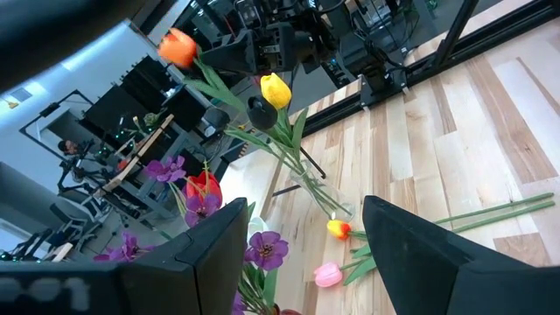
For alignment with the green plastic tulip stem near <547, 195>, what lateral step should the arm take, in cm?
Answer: Right 32.1 cm.
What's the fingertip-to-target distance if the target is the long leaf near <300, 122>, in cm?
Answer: 31.8 cm.
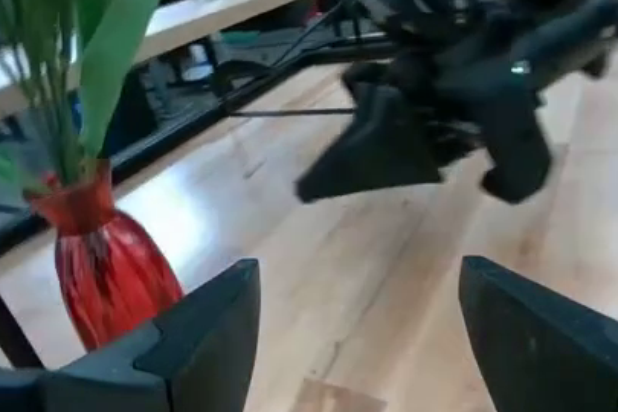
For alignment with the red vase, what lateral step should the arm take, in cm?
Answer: Left 9.6 cm.
